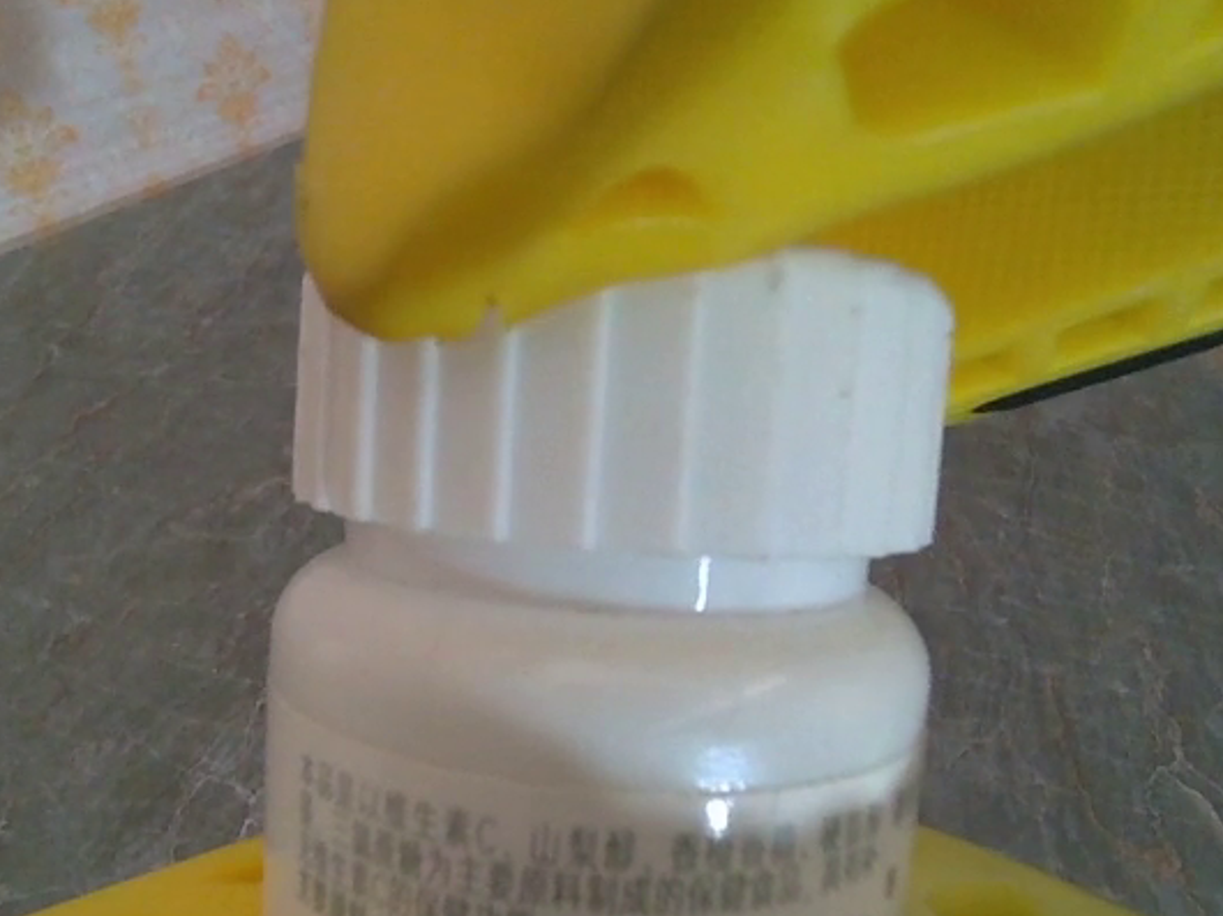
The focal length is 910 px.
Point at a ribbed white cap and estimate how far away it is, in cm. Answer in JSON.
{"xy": [628, 409], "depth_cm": 5.2}
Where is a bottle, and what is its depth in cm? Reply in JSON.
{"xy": [591, 721], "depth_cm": 5.2}
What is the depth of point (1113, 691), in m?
0.304
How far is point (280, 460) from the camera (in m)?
0.350
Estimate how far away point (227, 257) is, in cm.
46.2
